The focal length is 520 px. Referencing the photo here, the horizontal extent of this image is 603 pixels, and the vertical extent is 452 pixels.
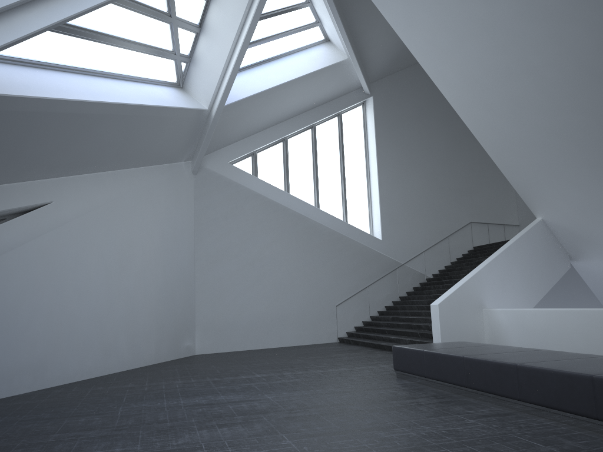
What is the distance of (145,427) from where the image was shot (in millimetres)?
6300

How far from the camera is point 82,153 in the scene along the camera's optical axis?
11.2 meters

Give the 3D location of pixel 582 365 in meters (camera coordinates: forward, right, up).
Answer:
(6.01, 3.24, -1.61)

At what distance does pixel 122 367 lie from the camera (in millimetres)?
12225

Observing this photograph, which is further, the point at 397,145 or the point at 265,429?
the point at 397,145

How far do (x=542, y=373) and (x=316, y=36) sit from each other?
1465cm

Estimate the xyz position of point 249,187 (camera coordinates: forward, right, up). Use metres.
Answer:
(17.51, -1.75, 1.29)

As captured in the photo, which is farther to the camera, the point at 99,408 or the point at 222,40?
the point at 222,40

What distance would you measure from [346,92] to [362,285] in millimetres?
7451

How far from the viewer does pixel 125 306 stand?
12524 mm

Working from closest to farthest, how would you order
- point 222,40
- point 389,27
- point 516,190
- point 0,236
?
point 0,236 → point 222,40 → point 516,190 → point 389,27

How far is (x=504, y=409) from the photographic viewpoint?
21.2 ft

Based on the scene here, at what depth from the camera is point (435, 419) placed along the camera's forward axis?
6122 millimetres

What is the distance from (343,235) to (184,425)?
44.2 feet

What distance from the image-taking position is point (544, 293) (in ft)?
51.0

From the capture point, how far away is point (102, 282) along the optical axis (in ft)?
38.6

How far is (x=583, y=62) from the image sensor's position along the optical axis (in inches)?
374

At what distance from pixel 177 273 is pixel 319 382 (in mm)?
7064

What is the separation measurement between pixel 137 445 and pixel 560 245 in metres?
15.1

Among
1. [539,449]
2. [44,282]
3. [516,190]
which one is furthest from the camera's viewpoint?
[516,190]

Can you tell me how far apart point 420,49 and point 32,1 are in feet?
28.6

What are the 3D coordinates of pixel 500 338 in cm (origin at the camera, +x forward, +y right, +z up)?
(1258, 480, -270)

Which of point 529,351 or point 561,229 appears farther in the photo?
point 561,229
